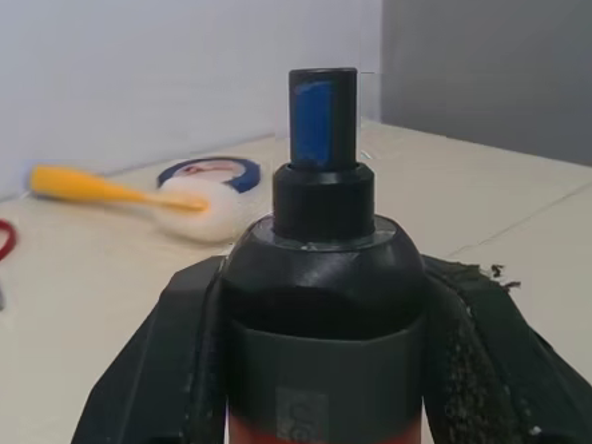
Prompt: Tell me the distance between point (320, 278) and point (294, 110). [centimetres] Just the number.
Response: 2.6

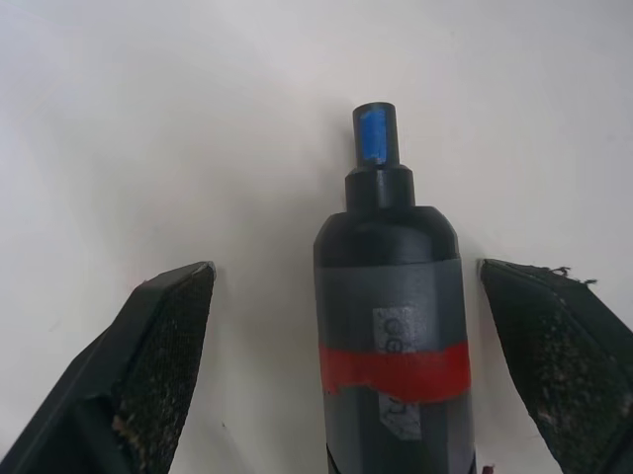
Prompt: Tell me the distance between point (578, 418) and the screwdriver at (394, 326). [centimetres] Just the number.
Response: 3.4

